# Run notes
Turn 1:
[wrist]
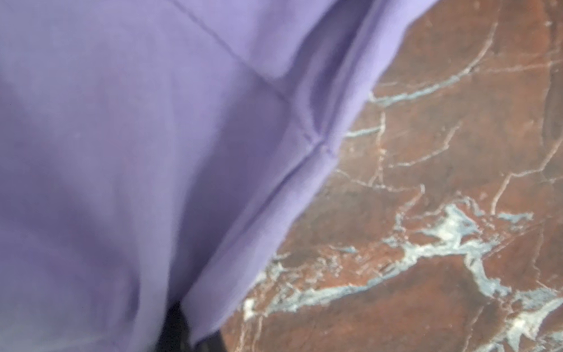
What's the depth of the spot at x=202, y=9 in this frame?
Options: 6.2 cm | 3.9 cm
6.2 cm
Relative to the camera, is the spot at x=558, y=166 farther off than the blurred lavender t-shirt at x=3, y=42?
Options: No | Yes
Yes
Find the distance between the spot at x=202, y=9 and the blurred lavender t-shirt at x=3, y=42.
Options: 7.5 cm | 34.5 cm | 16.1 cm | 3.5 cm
3.5 cm
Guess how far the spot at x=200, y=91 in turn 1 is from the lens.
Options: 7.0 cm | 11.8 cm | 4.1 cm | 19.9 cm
7.0 cm
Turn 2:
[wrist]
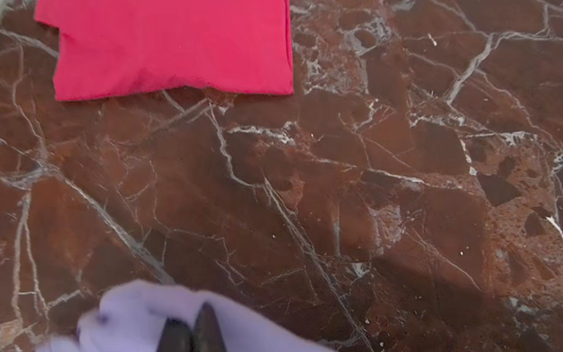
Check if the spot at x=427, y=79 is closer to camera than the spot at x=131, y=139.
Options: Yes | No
No
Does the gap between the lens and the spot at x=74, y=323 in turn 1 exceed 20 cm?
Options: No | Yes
No
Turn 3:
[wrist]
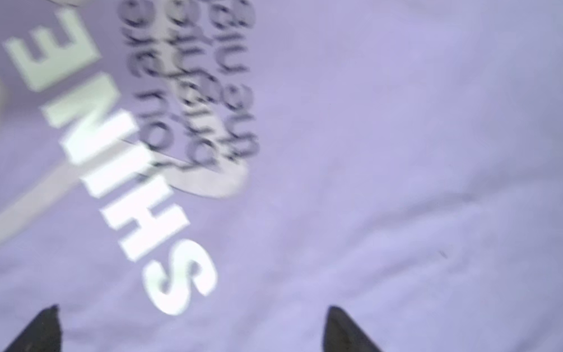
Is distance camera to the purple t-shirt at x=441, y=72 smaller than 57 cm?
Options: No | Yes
Yes
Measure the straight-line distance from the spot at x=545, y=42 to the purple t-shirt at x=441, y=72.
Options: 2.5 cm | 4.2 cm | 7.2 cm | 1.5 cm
7.2 cm
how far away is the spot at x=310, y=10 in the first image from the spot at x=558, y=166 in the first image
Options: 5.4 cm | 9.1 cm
9.1 cm
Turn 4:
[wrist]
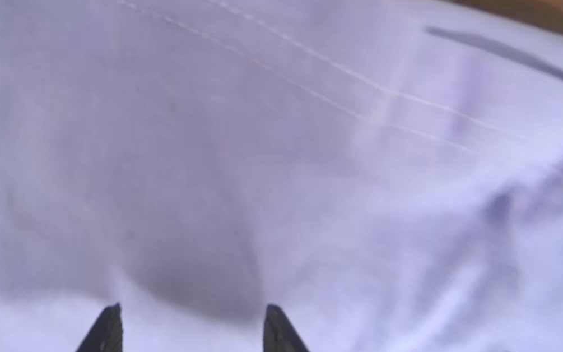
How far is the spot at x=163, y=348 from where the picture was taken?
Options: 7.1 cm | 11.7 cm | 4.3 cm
11.7 cm
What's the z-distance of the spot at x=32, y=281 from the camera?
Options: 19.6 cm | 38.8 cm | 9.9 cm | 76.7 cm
9.9 cm
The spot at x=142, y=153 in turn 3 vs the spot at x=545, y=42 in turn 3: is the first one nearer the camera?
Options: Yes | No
Yes
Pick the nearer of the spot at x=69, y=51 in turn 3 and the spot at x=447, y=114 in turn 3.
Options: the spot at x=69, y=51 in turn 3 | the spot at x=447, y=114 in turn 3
the spot at x=69, y=51 in turn 3
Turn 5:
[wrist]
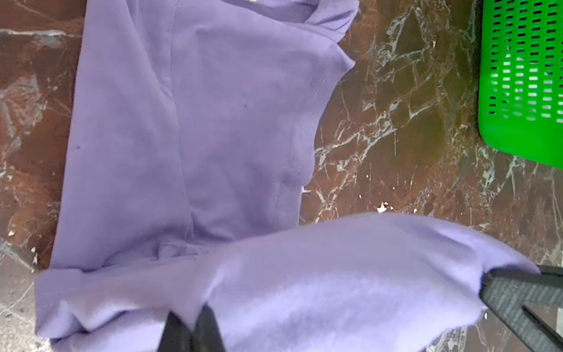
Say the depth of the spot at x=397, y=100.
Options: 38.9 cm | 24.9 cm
38.9 cm
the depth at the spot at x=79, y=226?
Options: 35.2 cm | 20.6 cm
20.6 cm
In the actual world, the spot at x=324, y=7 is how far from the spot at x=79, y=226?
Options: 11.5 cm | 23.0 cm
23.0 cm
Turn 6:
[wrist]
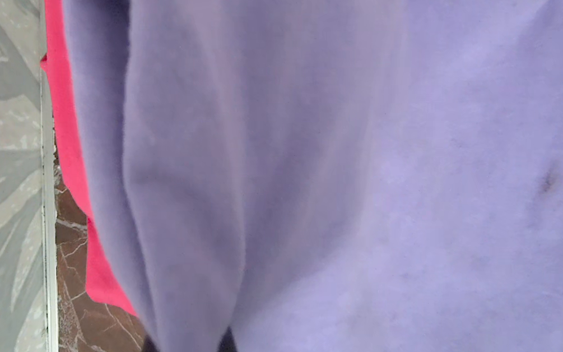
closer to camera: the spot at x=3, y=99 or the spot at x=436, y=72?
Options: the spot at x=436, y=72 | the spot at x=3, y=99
the spot at x=436, y=72
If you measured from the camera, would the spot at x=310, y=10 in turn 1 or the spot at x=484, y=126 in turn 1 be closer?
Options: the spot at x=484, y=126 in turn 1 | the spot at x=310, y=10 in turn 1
the spot at x=310, y=10 in turn 1
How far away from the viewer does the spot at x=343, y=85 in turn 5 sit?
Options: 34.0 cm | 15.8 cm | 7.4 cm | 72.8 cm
34.0 cm
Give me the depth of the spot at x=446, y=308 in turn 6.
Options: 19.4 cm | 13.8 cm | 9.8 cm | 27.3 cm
19.4 cm
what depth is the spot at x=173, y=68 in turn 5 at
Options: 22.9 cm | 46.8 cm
22.9 cm
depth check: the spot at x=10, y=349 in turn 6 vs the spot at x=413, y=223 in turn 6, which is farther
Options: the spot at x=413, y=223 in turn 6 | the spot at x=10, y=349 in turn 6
the spot at x=10, y=349 in turn 6
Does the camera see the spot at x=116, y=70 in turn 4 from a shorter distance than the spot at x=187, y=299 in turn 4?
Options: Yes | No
Yes
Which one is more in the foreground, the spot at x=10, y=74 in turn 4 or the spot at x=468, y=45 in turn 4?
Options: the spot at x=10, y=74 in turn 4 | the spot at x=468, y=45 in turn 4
the spot at x=10, y=74 in turn 4
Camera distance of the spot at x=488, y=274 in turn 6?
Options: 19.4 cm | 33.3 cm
19.4 cm
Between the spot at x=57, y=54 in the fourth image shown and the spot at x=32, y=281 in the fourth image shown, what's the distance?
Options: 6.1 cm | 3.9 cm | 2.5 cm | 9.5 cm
6.1 cm
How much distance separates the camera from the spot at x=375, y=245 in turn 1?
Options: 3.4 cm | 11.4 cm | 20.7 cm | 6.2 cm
11.4 cm
